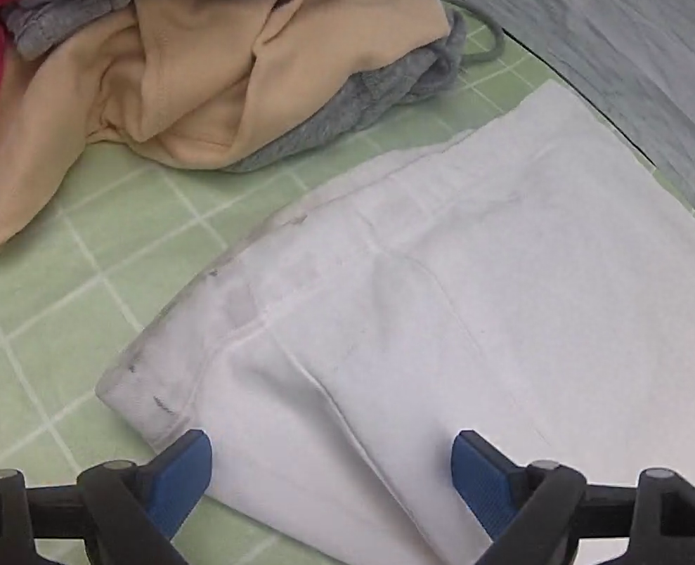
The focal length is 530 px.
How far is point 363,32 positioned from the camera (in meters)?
0.224

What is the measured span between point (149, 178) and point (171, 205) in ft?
0.060

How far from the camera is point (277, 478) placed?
0.484ft

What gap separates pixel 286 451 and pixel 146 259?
0.311 feet

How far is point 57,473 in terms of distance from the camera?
147 millimetres

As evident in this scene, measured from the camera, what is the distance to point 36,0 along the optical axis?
154 mm

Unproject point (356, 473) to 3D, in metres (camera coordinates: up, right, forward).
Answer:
(-0.057, 0.003, 0.149)

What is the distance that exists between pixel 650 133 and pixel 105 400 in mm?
350

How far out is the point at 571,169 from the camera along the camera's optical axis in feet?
0.832

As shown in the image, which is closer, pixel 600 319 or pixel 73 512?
pixel 73 512

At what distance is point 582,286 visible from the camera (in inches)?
8.56

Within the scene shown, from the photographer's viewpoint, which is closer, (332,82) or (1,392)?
(1,392)

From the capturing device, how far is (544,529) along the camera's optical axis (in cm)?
7.4

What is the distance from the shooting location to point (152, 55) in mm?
191

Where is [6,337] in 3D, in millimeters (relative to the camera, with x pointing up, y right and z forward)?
(-19, -126, 164)

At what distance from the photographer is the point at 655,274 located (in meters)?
0.239

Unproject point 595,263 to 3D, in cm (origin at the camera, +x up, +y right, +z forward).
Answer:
(1.0, 11.6, 22.8)

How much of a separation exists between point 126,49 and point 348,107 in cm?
10.4

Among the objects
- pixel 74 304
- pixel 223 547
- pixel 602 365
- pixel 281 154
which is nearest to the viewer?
pixel 223 547

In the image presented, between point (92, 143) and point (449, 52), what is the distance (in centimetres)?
18.2

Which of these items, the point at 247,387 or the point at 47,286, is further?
the point at 47,286

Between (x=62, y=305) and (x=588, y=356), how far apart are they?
0.679ft

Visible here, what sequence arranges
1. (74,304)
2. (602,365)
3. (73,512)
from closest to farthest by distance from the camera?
1. (73,512)
2. (74,304)
3. (602,365)
